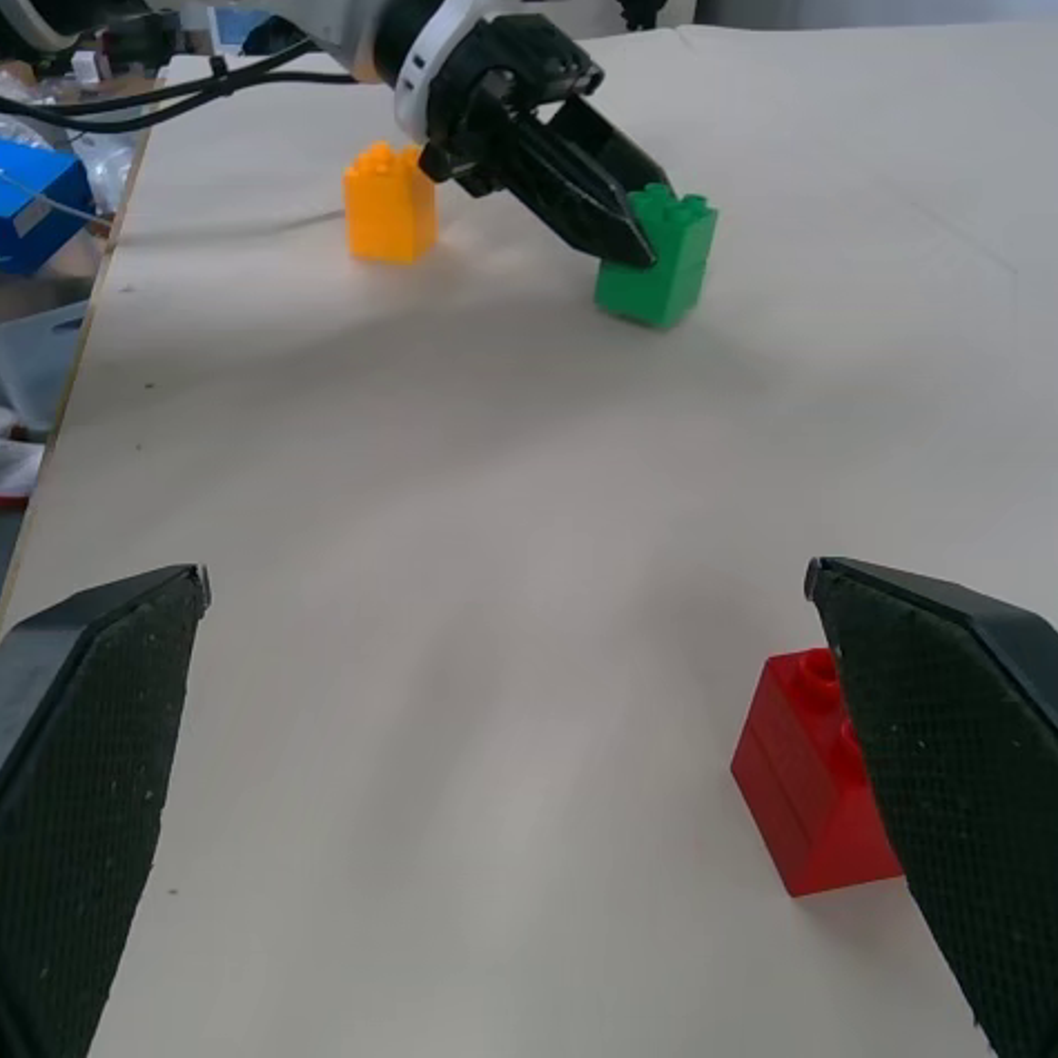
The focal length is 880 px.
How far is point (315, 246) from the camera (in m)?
0.389
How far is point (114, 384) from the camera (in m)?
0.312
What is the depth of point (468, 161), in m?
0.319
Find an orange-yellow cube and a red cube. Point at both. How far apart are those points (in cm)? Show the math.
Orange-yellow cube: pixel (390, 217), depth ≈ 36.1 cm
Red cube: pixel (798, 767), depth ≈ 15.7 cm
Gap in the image plane ≈ 19.3 cm
Depth gap = 36.1 − 15.7 = 20.4 cm
Straight-line distance = √(gap in the image plane² + depth gap²) = √(19.3² + 20.4²) = 28.1 cm
